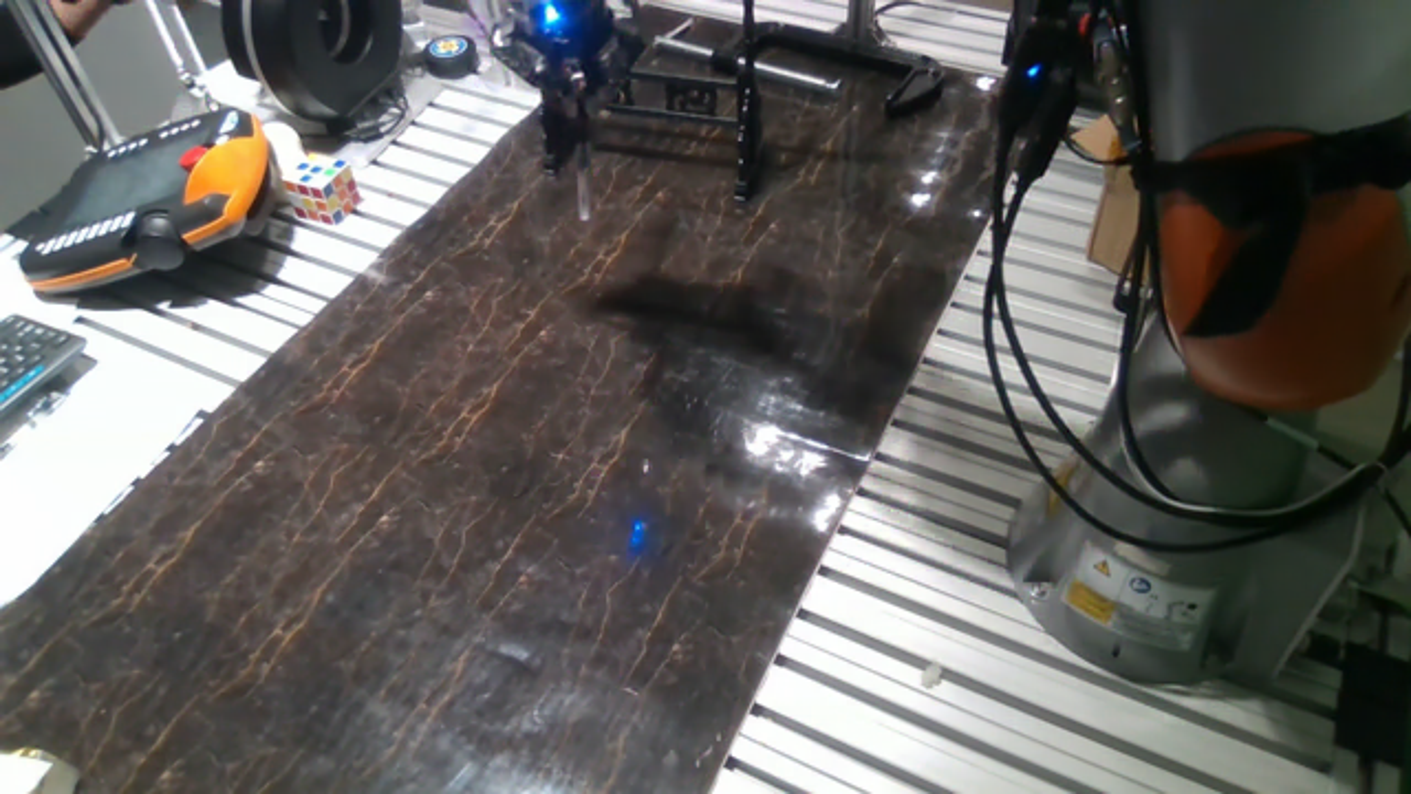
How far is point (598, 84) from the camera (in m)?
0.889
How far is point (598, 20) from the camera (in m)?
0.807
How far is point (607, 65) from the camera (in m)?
0.887
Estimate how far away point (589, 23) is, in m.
0.798
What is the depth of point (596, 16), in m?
0.800
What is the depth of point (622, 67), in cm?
86.7
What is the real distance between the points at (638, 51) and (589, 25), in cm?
6.1
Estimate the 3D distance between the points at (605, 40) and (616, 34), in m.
0.011
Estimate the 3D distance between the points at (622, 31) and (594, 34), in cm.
2.4
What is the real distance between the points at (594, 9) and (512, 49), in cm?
9.9
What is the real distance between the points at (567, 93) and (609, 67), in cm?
4.6
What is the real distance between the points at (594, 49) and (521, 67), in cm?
6.8
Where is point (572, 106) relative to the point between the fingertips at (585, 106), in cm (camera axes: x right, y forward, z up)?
-1.0, -1.6, -0.5
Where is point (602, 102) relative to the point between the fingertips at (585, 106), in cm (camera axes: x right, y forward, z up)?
1.8, -1.6, -0.1
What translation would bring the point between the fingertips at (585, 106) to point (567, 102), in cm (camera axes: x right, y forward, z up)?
-1.3, -2.3, -0.3
